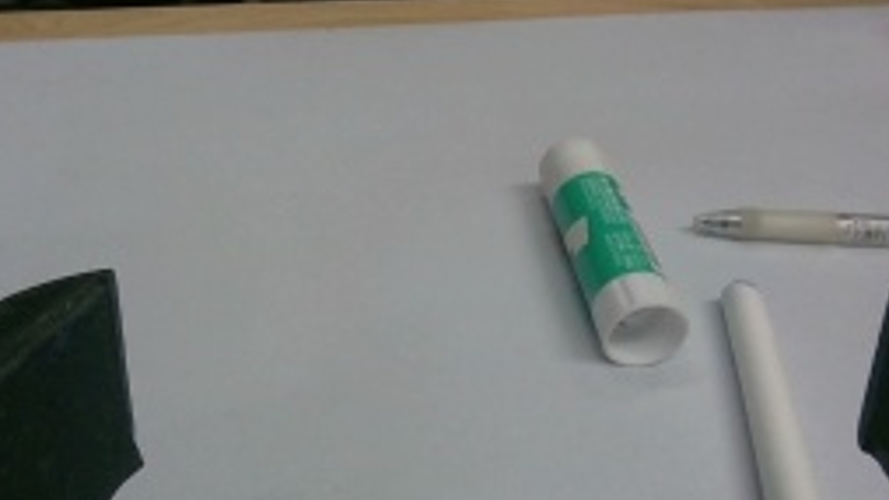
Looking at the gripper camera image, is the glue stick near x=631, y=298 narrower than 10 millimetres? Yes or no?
no
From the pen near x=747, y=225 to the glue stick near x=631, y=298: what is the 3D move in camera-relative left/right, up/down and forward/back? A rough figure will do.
left: 61 millimetres, then down: 25 millimetres, then back: 65 millimetres
